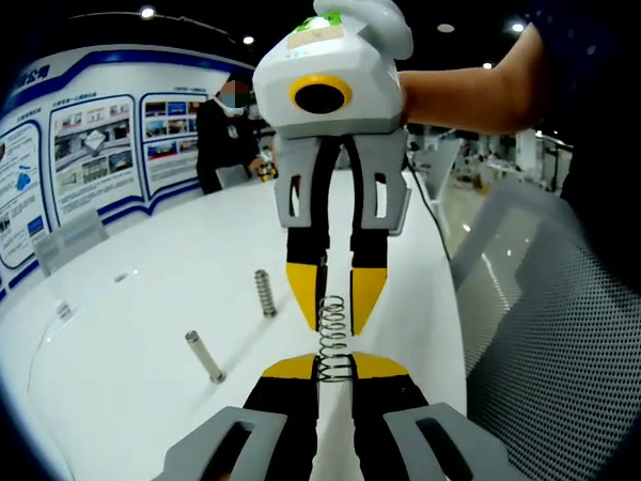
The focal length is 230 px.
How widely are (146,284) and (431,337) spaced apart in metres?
0.453

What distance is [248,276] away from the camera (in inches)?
13.30

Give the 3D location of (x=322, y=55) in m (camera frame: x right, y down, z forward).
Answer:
(0.000, -0.075, 0.069)

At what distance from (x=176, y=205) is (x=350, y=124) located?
2.633m

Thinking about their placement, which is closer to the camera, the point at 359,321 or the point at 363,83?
the point at 363,83

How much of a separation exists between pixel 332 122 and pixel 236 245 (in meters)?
0.398

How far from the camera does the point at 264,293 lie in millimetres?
240

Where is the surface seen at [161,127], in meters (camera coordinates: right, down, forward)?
(-1.687, -1.208, 1.749)

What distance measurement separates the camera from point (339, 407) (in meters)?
0.141

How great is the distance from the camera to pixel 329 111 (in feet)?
0.315

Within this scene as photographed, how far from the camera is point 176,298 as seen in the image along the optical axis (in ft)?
0.936

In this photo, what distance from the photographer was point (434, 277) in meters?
0.296

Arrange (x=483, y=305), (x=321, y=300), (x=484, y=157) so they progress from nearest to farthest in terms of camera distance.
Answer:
(x=321, y=300) < (x=483, y=305) < (x=484, y=157)

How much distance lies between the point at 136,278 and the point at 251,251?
262mm

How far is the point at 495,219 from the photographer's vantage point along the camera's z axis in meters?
0.252

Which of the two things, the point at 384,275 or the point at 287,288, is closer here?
the point at 384,275

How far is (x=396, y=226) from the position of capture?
125 mm

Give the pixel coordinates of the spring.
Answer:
[331,326]
